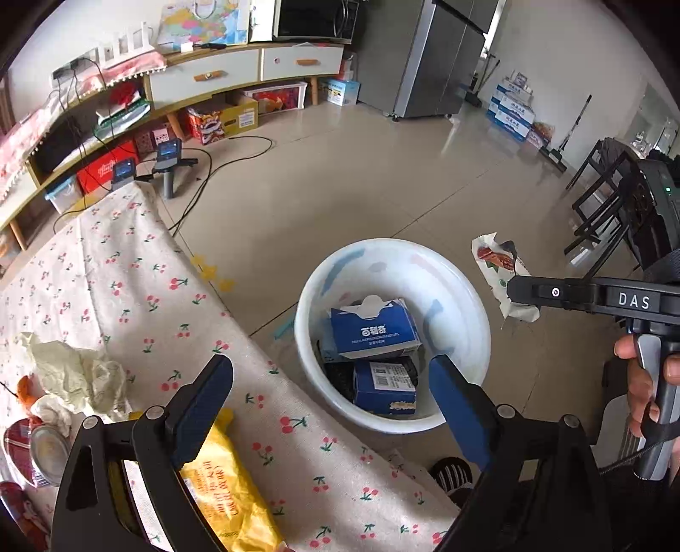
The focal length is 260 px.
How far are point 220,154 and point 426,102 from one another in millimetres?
1216

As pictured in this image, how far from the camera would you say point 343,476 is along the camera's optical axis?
0.460 ft

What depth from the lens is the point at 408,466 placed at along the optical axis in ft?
0.904

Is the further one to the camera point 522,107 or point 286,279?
point 522,107

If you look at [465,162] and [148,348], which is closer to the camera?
[148,348]

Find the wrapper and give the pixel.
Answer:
(497,263)

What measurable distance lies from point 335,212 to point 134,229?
1.834 ft

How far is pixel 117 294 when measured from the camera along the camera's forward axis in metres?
0.177

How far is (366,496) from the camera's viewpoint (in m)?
0.133

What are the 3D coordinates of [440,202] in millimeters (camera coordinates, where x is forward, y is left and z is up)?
(839, -383, 299)

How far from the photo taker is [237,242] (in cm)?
59.9

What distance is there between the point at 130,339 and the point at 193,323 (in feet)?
0.198

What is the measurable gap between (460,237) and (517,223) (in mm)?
432

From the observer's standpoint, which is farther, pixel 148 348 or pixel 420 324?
pixel 420 324

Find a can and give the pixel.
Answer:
(44, 452)

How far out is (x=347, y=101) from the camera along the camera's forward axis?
4.139 feet

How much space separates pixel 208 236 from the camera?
597 millimetres

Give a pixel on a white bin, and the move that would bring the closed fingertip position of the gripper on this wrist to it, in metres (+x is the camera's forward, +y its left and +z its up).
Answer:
(392, 254), offset (0.134, -0.063, 0.068)

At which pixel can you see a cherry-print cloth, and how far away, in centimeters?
(127,276), 18.9 centimeters

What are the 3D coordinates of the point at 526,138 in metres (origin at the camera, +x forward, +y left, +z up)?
(1.843, -2.057, 1.564)

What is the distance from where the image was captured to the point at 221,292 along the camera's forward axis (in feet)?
1.707

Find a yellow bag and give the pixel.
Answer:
(225, 488)
